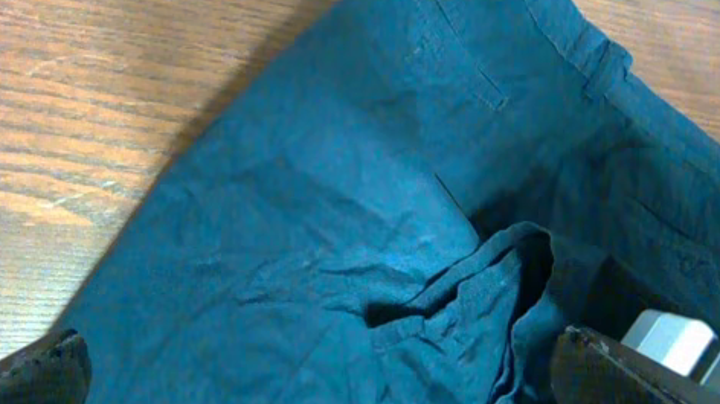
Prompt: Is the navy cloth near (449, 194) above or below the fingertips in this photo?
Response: above

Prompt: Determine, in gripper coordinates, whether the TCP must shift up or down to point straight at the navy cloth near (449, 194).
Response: down

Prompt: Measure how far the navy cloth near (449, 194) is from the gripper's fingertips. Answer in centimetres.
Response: 22.1 centimetres

